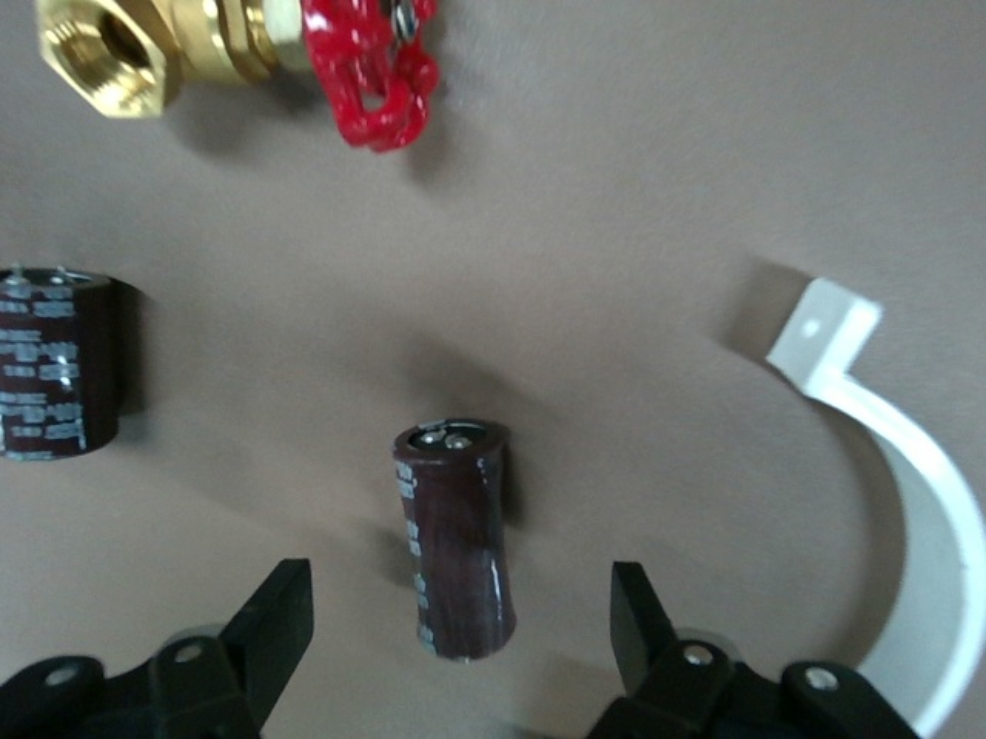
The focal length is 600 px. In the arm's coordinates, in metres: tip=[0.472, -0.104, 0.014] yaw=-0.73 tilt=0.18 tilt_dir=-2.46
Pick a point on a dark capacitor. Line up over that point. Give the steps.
Dark capacitor: pixel (453, 541)
Spot straight below the gripper: (460, 601)
Error right in the image ≈ -0.001 m
Error up in the image ≈ 0.021 m
Image right, in the arm's axes = (cos(yaw), sin(yaw)) = (cos(-0.73), sin(-0.73)) = (0.745, -0.667)
Image up, in the arm's axes = (-sin(yaw), cos(yaw)) = (0.667, 0.745)
Move = error right × image right + error up × image up = -0.001 × (0.745, -0.667) + 0.021 × (0.667, 0.745) = (0.013, 0.016) m
Target = tip + move = (0.472, -0.104) + (0.013, 0.016) = (0.485, -0.088) m
Distance to move = √(0.013² + 0.016²) = 0.021 m
Lined up before moving (within 0.02 m)? 0.021 ≥ 0.02, so no
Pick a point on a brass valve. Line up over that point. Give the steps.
Brass valve: pixel (230, 46)
Spot straight below the gripper: (460, 601)
Error right in the image ≈ -0.043 m
Error up in the image ≈ 0.138 m
Image right, in the arm's axes = (cos(yaw), sin(yaw)) = (cos(-0.73), sin(-0.73)) = (0.745, -0.667)
Image up, in the arm's axes = (-sin(yaw), cos(yaw)) = (0.667, 0.745)
Move = error right × image right + error up × image up = -0.043 × (0.745, -0.667) + 0.138 × (0.667, 0.745) = (0.060, 0.131) m
Target = tip + move = (0.472, -0.104) + (0.060, 0.131) = (0.532, 0.027) m
Distance to move = √(0.060² + 0.131²) = 0.144 m
Lined up before moving (within 0.02 m)? 0.144 ≥ 0.02, so no
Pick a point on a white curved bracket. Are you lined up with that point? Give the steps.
White curved bracket: pixel (909, 462)
Spot straight below the gripper: (460, 601)
Error right in the image ≈ 0.114 m
Error up in the image ≈ 0.042 m
Image right, in the arm's axes = (cos(yaw), sin(yaw)) = (cos(-0.73), sin(-0.73)) = (0.745, -0.667)
Image up, in the arm's axes = (-sin(yaw), cos(yaw)) = (0.667, 0.745)
Move = error right × image right + error up × image up = 0.114 × (0.745, -0.667) + 0.042 × (0.667, 0.745) = (0.113, -0.045) m
Target = tip + move = (0.472, -0.104) + (0.113, -0.045) = (0.585, -0.149) m
Distance to move = √(0.113² + (-0.045)²) = 0.122 m
Lined up (within 0.02 m)? 0.122 ≥ 0.02, so no
